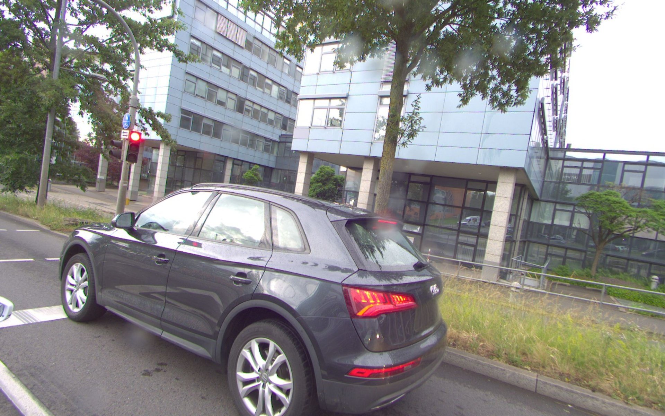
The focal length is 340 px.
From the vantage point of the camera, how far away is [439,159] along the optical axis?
1743 cm

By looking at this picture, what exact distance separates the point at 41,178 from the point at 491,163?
1913cm

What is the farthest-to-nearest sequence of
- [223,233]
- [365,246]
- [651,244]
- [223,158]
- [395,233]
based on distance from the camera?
[223,158], [651,244], [223,233], [395,233], [365,246]

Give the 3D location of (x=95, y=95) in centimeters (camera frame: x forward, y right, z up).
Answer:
(1327, -927, 456)

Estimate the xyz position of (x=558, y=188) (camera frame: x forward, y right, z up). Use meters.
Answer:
(27.45, 18.03, 2.25)

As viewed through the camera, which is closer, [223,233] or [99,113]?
[223,233]

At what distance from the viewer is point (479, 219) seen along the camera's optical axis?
22198 mm

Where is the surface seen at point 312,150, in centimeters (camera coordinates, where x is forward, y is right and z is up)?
(2198, -141, 411)

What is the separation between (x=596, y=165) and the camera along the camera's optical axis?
85.9 feet

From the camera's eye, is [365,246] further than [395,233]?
No

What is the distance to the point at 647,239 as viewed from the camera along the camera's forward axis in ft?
80.0

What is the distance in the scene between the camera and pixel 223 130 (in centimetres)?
3720

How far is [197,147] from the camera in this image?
3488 centimetres

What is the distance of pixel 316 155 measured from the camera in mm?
23860

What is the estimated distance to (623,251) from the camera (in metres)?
25.1

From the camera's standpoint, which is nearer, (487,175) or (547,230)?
(487,175)

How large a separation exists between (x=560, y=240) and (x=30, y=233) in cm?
3181

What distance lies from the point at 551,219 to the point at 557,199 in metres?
1.61

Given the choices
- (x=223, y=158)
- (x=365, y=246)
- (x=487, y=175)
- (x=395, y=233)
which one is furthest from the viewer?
(x=223, y=158)

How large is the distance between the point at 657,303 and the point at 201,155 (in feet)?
137

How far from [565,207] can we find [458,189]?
11017 millimetres

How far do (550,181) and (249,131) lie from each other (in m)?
30.8

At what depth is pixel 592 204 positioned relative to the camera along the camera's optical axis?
18043mm
